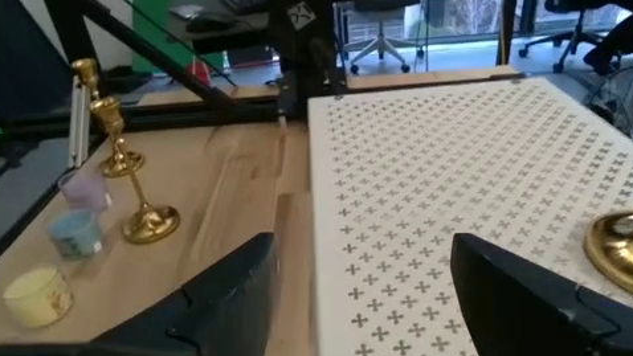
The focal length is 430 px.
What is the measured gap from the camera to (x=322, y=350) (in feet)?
0.594

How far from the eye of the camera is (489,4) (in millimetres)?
3432

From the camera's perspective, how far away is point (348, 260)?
0.225 m

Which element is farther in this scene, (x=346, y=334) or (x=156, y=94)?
(x=156, y=94)

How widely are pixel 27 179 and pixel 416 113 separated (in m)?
2.720

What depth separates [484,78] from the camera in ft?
2.591

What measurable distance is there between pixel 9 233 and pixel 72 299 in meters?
0.186

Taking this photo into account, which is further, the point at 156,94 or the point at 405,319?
the point at 156,94

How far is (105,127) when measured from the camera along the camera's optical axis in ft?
1.470

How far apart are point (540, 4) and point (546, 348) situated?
4003 millimetres

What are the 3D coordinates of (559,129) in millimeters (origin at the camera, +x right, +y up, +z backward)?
(186, 37, -320)

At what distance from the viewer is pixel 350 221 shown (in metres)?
0.252

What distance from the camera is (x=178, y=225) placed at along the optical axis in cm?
52.2

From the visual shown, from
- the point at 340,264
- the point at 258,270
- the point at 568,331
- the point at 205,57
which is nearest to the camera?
the point at 568,331

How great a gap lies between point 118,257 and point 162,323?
470 millimetres

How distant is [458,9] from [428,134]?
3.609m

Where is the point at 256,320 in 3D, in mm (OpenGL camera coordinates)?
(-12, -28, -85)

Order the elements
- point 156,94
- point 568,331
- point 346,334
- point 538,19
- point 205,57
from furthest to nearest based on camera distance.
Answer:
point 538,19, point 205,57, point 156,94, point 346,334, point 568,331

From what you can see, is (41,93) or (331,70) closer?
(331,70)

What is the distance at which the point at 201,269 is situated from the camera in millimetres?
456

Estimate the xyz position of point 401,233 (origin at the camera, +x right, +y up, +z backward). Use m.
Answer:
(0.048, -0.031, -0.238)

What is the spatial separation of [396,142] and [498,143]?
0.244ft

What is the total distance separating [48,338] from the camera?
1.309 feet
